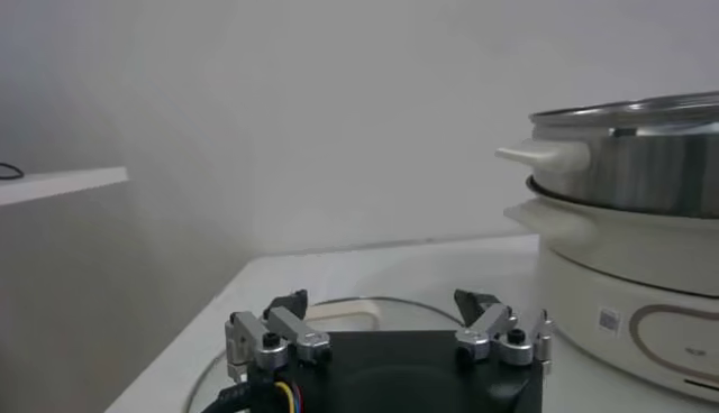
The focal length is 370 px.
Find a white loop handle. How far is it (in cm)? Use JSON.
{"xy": [553, 156], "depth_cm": 29.9}
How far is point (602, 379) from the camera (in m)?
0.309
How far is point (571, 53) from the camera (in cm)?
60.3
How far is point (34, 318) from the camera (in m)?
0.789
